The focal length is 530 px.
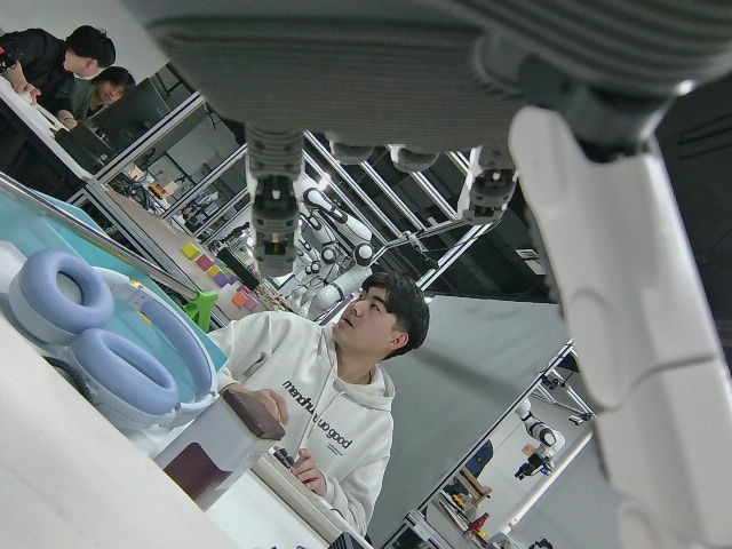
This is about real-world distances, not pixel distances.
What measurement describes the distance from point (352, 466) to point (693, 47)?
133.7 centimetres

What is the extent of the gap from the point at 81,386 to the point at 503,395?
2159 mm

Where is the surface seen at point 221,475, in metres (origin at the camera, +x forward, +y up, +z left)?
(0.499, -0.192, 0.139)

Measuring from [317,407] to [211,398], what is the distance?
0.790 m

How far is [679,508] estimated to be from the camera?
6.5 centimetres

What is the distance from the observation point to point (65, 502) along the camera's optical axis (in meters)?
0.272

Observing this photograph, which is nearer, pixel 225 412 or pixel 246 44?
pixel 246 44

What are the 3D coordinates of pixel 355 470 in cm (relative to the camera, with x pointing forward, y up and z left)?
(130.7, -49.1, 3.2)

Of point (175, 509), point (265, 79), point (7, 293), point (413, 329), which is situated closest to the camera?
point (265, 79)

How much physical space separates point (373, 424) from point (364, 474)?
0.393ft

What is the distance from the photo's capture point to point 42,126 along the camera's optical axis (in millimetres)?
2129

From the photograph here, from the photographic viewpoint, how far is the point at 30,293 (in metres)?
0.412

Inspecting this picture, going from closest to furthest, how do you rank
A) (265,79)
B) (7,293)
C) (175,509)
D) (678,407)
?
(678,407)
(265,79)
(175,509)
(7,293)

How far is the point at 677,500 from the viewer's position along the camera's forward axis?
0.212 ft

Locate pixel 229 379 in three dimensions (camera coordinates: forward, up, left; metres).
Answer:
(1.103, -0.223, 0.289)

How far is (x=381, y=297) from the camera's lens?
50.30 inches

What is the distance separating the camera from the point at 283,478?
85.5 centimetres

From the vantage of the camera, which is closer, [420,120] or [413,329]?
[420,120]

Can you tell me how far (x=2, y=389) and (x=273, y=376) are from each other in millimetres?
973

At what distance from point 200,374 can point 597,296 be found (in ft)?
1.757

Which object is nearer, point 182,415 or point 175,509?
point 175,509

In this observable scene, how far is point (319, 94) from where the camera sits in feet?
0.291

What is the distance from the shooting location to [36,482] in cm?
26.5
